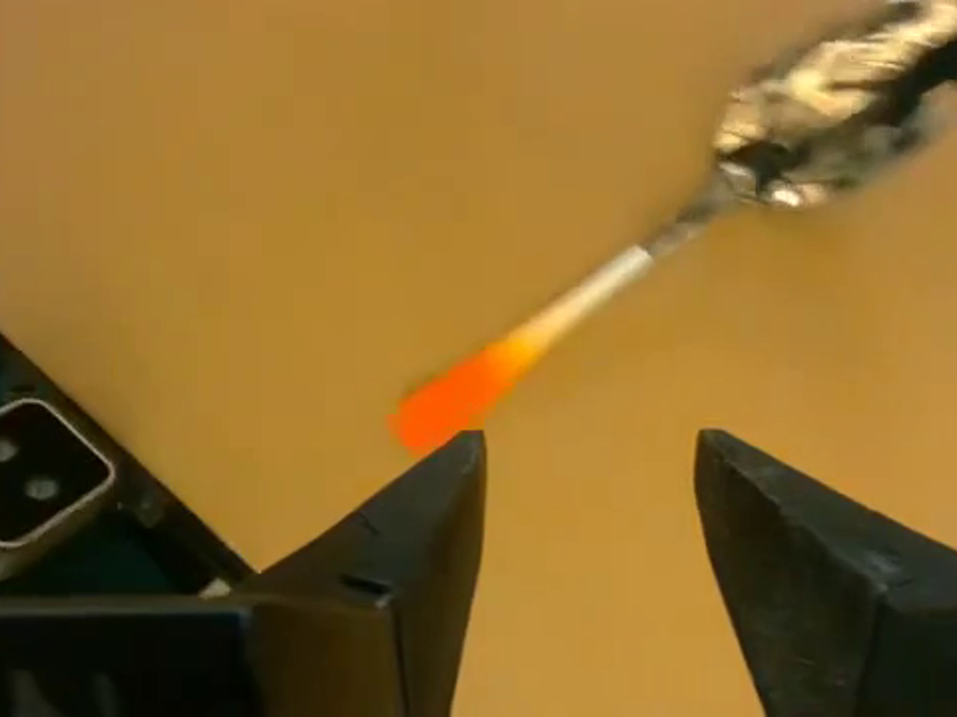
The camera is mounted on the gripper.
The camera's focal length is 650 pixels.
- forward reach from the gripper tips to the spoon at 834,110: 5.8 cm
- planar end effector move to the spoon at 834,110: right by 5.3 cm / up by 5.8 cm
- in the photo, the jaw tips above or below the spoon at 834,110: below
